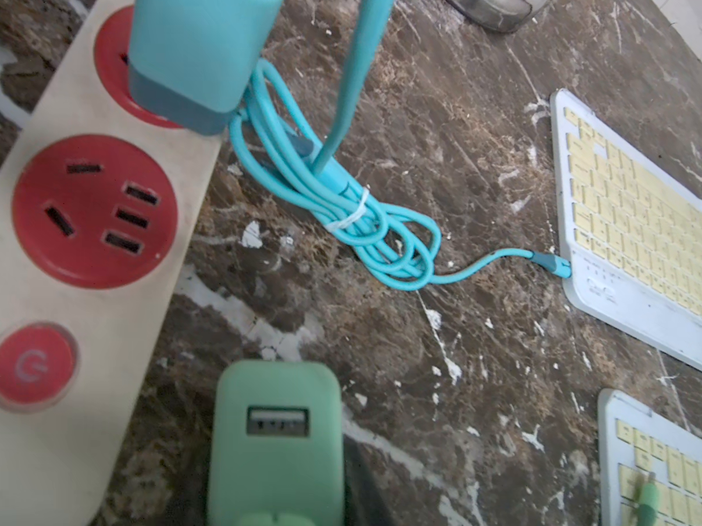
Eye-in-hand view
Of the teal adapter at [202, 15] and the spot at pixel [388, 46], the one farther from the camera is the spot at pixel [388, 46].
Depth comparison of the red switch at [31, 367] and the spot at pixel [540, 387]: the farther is the spot at pixel [540, 387].
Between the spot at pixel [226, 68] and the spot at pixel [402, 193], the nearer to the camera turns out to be the spot at pixel [226, 68].
